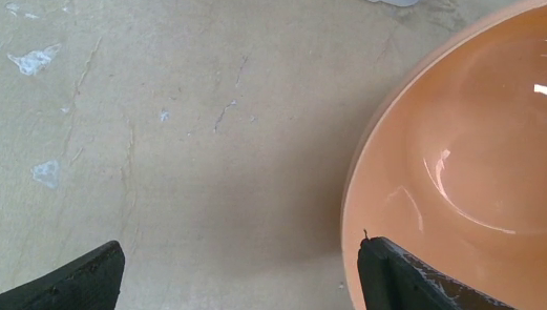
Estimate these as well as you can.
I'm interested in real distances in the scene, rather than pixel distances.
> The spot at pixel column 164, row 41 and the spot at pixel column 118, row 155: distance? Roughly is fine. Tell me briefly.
approx 3 inches
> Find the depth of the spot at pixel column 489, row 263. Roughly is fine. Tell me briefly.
Depth: 11 inches.
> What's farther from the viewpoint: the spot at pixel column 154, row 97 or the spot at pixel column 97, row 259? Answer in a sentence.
The spot at pixel column 154, row 97, it's more distant.
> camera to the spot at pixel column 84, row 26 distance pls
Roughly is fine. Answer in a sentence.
The depth is 12 inches.
